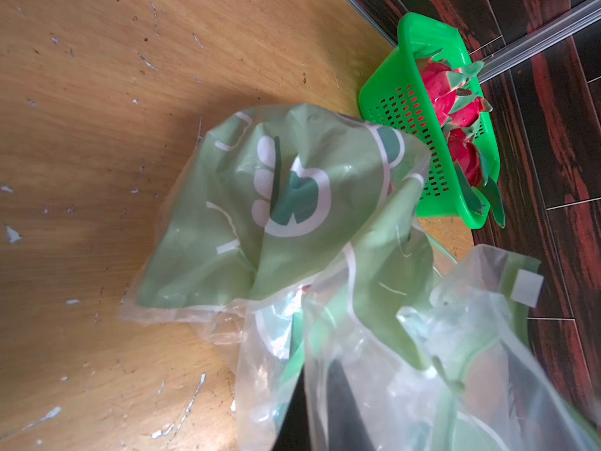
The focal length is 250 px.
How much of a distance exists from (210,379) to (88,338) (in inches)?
2.83

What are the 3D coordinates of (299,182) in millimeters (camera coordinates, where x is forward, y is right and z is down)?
(152, 0, -24)

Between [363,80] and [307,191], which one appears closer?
[307,191]

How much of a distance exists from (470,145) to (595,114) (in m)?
0.389

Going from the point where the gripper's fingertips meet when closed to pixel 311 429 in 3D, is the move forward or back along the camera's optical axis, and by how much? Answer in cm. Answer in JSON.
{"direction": "back", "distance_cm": 3.1}

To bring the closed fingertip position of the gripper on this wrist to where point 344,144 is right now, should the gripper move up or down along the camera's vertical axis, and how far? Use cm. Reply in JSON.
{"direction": "up", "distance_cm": 9.9}

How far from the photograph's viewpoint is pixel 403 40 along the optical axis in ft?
0.892

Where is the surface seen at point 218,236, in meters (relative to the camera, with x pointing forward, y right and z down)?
(0.145, -0.045, 0.006)

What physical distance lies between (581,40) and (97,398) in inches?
35.93

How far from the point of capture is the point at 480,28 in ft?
1.711

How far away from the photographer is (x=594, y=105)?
19.01 inches

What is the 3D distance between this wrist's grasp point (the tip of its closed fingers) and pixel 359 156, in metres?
0.117

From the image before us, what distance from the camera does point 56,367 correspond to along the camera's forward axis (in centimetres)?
12.9

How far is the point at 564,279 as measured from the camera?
0.511m

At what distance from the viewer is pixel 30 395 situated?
12.3 cm

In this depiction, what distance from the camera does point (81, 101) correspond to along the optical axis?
0.157 m

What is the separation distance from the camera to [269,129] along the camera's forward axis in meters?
0.170

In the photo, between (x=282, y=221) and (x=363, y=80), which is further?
(x=363, y=80)

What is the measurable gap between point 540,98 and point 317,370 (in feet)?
2.587

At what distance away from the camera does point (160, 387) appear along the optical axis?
0.153 m

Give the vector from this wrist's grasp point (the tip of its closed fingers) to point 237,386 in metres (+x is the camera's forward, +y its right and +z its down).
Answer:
(0.075, -0.048, 0.049)

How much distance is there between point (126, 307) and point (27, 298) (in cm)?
3.9

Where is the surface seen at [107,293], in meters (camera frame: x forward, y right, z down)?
(0.147, -0.106, 0.035)

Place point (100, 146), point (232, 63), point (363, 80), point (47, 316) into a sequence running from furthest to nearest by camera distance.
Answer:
point (363, 80), point (232, 63), point (100, 146), point (47, 316)

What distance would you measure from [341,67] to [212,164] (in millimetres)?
281

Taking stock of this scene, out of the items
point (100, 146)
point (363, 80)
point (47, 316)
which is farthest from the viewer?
point (363, 80)
